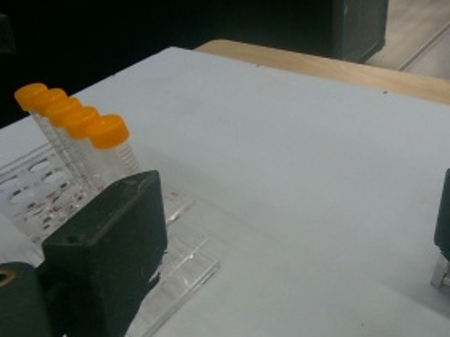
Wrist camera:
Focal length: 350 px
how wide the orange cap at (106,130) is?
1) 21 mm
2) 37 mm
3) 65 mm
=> 1
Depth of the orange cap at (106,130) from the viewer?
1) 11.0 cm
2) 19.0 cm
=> 2
